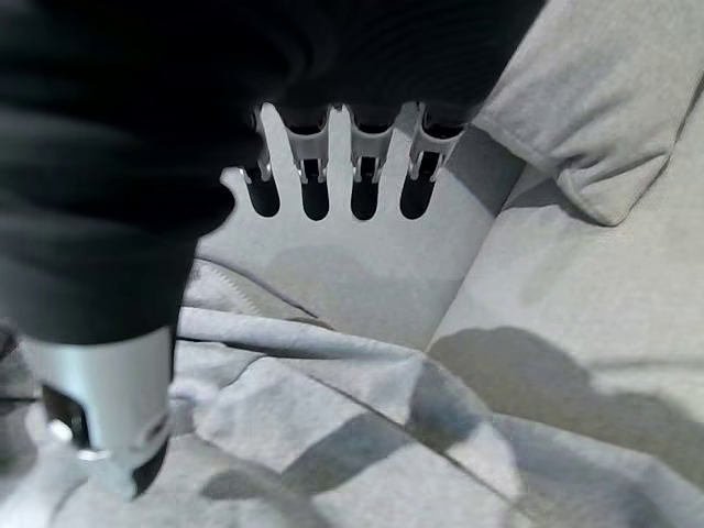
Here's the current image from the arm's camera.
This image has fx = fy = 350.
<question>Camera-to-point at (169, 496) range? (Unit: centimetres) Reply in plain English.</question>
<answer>Close to 9.4 cm.</answer>
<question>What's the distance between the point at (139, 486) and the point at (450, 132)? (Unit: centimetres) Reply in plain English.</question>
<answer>My estimate is 13.7 cm.</answer>
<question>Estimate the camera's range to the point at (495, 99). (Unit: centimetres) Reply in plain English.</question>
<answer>24.0 cm.</answer>
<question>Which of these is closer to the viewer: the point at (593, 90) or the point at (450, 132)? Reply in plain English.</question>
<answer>It looks like the point at (450, 132) is nearer.</answer>
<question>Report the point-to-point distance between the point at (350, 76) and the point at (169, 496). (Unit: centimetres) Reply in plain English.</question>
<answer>I get 11.2 cm.</answer>
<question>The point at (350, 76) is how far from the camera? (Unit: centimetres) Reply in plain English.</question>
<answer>It's roughly 6.8 cm from the lens.</answer>
